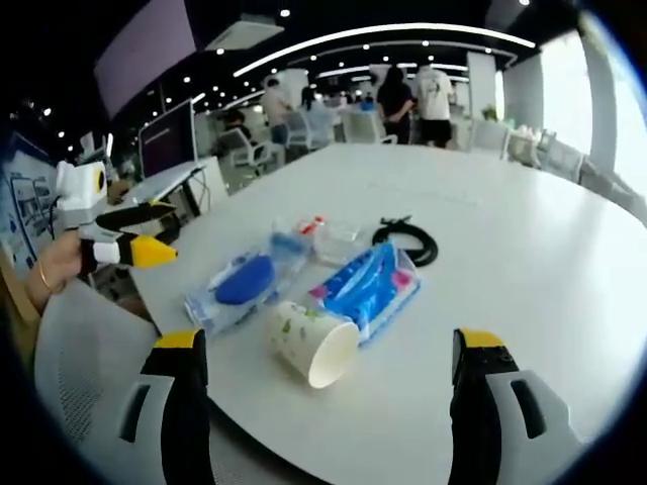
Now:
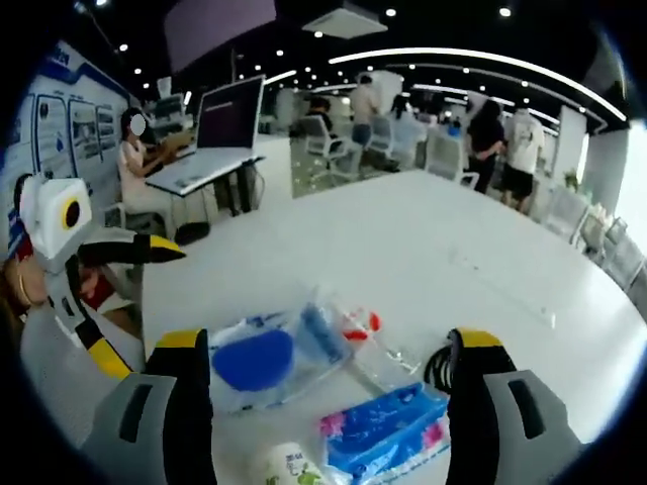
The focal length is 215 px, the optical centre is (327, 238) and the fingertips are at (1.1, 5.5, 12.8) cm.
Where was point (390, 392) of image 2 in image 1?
[351, 261]
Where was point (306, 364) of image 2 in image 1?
[282, 264]
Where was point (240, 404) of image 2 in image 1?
[245, 310]
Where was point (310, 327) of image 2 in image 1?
[278, 243]
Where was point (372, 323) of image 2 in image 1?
[317, 219]
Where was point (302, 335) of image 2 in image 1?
[274, 251]
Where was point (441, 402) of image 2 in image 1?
[391, 250]
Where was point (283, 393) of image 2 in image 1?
[274, 287]
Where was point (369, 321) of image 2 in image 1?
[315, 219]
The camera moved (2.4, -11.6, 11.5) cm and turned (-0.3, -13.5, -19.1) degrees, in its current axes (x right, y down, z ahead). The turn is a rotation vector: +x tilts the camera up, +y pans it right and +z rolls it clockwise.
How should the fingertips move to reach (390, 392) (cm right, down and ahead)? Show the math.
Same point in image 1: (351, 261)
Lens distortion: too large to triangulate
Depth by eye ≈ 18.7 cm
Right of the camera ≈ 7.0 cm
Down from the camera ≈ 17.3 cm
Offset = (right, down, depth) - fingertips = (7.0, 17.3, 18.7) - (1.1, 5.5, 12.8) = (5.9, 11.8, 5.9) cm
Between the fingers? no
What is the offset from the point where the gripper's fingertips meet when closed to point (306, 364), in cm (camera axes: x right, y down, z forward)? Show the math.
Same point in image 1: (282, 264)
Lens distortion: too large to triangulate
Depth by eye ≈ 21.4 cm
Right of the camera ≈ -2.4 cm
Down from the camera ≈ 14.4 cm
Offset = (right, down, depth) - fingertips = (-2.4, 14.4, 21.4) - (1.1, 5.5, 12.8) = (-3.5, 8.9, 8.6) cm
Between the fingers? no
